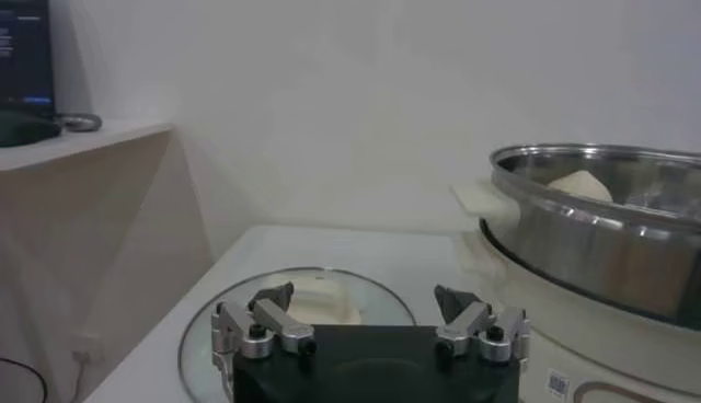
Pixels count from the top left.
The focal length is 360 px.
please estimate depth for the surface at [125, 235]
around 807 millimetres
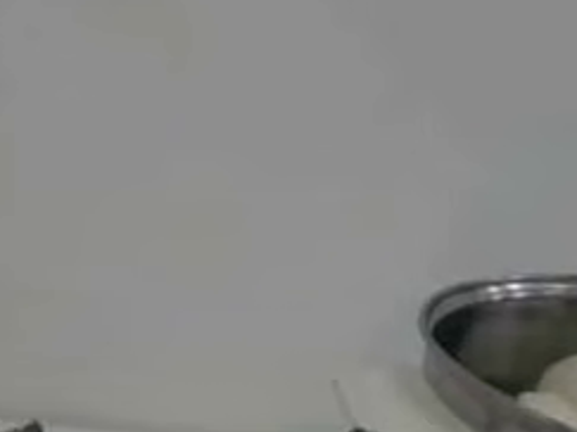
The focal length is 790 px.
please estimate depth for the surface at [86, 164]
around 650 millimetres
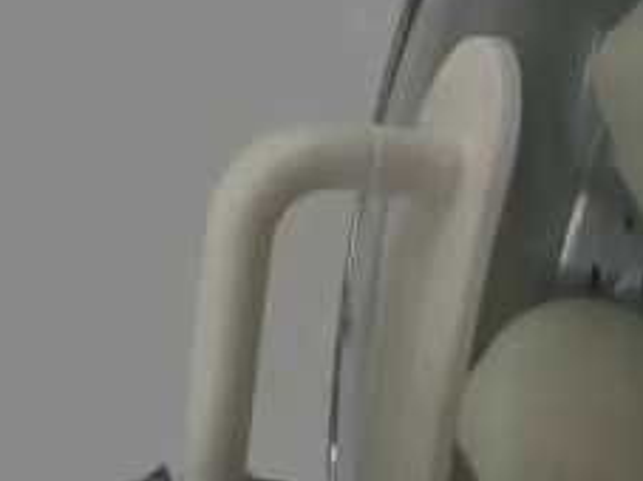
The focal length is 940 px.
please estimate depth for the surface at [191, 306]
around 494 millimetres
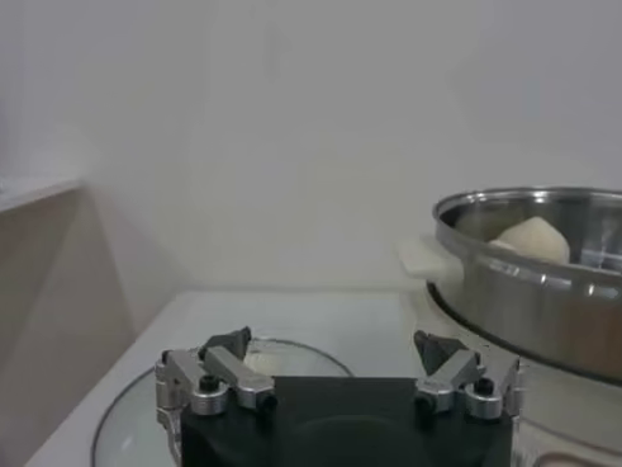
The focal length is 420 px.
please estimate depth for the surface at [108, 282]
around 770 millimetres
